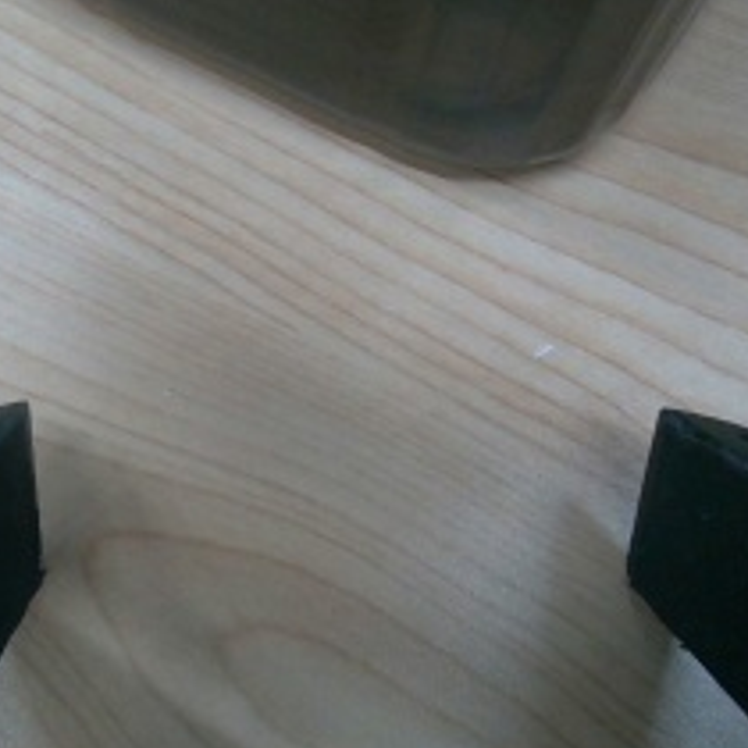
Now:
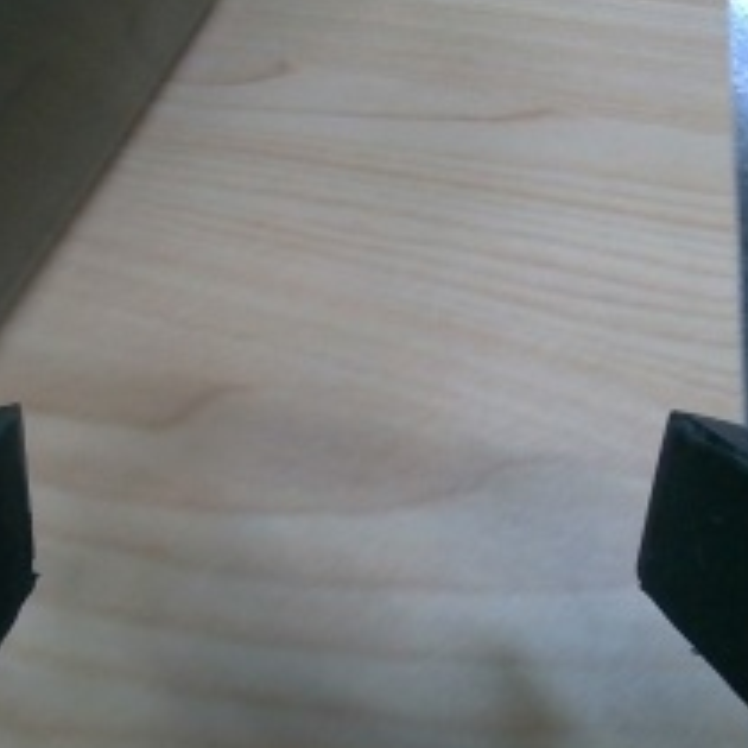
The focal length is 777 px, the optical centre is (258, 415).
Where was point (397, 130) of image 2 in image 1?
out of view
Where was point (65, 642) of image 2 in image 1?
out of view
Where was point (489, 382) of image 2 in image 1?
out of view
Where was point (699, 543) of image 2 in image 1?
on the gripper
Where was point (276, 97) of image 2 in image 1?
out of view
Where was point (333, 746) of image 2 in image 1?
out of view
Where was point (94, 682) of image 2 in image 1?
out of view
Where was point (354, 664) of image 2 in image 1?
out of view
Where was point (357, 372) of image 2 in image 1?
out of view
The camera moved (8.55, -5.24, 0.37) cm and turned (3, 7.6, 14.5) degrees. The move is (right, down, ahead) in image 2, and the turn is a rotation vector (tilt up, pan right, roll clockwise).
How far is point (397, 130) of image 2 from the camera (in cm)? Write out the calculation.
Match in image 1: out of view, so can't triangulate
Depth ≈ 18.1 cm
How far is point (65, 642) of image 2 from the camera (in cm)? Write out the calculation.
Match in image 1: out of view, so can't triangulate
Depth ≈ 12.0 cm
